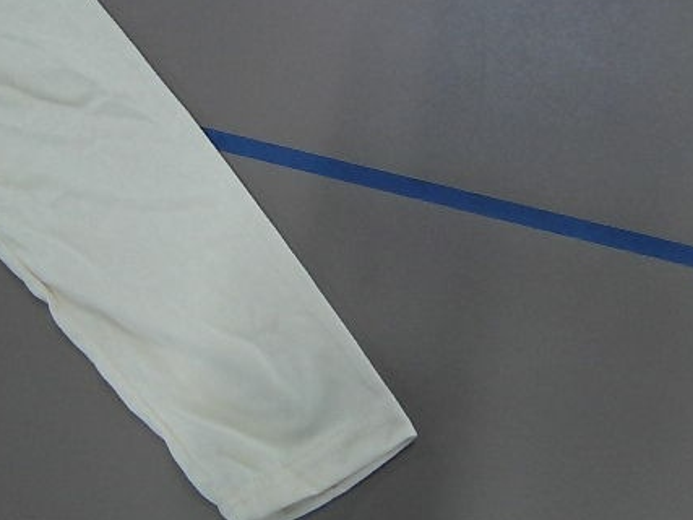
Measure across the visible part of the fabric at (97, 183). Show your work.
Actual span ≈ 12.0 cm
Endpoints: (3, 261), (185, 112)
Apparent span = √((185 - 3)² + (261 - 112)²) = 235 px
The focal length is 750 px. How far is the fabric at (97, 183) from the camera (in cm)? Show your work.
Distance = focal length · actual span / apparent span = 750 · 12.0 / 235 = 38.3 cm
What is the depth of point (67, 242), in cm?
38.3
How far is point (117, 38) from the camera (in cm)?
39.8
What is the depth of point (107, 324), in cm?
37.6
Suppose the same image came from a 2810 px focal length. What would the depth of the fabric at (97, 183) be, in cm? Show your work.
Distance = focal length · actual span / apparent span = 2810 · 12.0 / 235 = 143.5 cm
